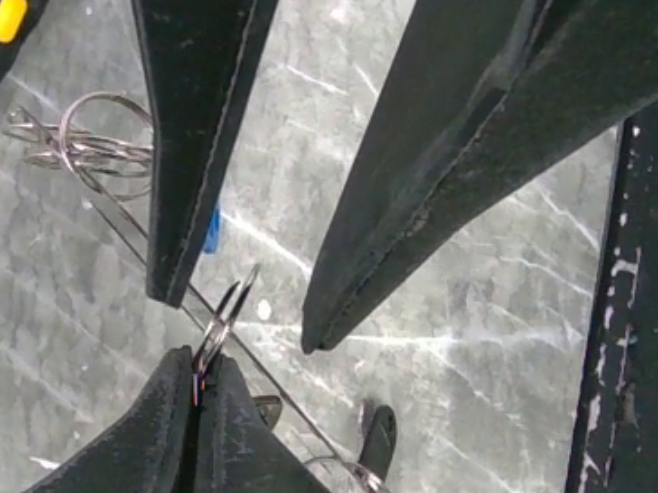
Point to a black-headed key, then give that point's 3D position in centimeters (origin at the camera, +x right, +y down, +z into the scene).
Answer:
(375,436), at (1.8, 7.8, 32.1)

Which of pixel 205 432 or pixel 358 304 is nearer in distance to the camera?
pixel 205 432

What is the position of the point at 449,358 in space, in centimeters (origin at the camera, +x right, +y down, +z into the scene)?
(4.9, 4.7, 33.2)

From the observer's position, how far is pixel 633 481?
1.047 ft

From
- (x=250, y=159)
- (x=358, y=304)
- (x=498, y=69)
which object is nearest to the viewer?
(x=498, y=69)

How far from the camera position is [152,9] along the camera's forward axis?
80 millimetres

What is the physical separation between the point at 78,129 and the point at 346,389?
0.565 ft

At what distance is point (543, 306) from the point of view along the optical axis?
0.338 m

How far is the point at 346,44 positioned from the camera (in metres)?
0.369

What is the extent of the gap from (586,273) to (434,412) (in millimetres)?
87

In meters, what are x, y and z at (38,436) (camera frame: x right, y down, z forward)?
(-0.125, 0.082, 0.321)

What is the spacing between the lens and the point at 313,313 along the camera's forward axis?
131 millimetres

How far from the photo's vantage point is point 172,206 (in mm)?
106

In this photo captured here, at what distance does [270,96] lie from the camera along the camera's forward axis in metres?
0.362

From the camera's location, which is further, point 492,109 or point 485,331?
point 485,331

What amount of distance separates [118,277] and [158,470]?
0.868 feet

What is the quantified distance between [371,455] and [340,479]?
1.6 cm

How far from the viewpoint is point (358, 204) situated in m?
0.122

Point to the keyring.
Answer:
(223, 320)
